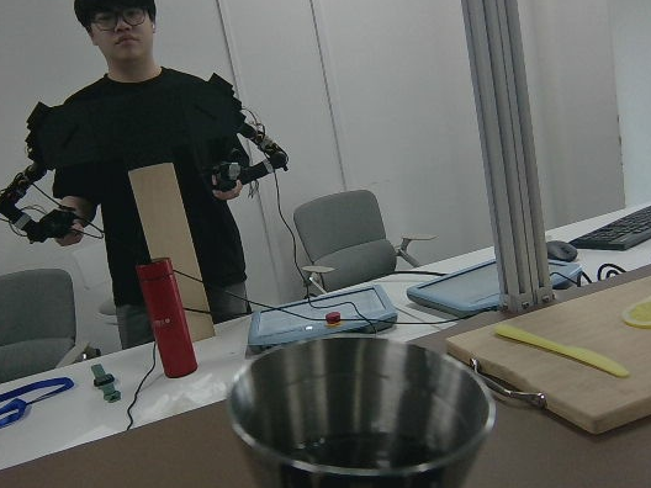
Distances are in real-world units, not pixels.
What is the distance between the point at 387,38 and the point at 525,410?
2.494 m

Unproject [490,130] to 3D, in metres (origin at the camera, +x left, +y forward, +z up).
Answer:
(-0.203, 0.724, 0.141)

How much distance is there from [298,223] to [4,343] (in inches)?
47.45

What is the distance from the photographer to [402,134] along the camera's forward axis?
284.0 centimetres

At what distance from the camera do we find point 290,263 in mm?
2688

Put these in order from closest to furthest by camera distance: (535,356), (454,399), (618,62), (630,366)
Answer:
(454,399) → (630,366) → (535,356) → (618,62)

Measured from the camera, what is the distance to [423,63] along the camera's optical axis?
284.1 cm

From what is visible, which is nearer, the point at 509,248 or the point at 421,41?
the point at 509,248

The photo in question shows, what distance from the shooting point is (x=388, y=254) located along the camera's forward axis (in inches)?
101.87

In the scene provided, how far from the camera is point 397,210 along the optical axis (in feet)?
9.424

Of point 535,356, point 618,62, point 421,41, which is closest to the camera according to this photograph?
point 535,356

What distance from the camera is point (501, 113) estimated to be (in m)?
0.721

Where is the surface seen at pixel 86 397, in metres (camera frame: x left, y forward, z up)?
(0.445, 1.044, -0.287)

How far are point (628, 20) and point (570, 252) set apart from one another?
154.5cm

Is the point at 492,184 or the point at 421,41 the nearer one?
the point at 492,184

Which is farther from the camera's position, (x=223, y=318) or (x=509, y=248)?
(x=223, y=318)

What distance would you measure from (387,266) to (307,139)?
2.263 feet

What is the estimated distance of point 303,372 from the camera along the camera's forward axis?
0.757ft

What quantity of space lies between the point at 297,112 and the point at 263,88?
0.624 feet

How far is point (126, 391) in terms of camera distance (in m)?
1.043

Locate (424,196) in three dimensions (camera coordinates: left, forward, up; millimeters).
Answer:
(-499, 2924, 238)

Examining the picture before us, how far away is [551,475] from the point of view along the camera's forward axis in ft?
1.422

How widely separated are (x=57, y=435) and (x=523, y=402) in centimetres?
73.5
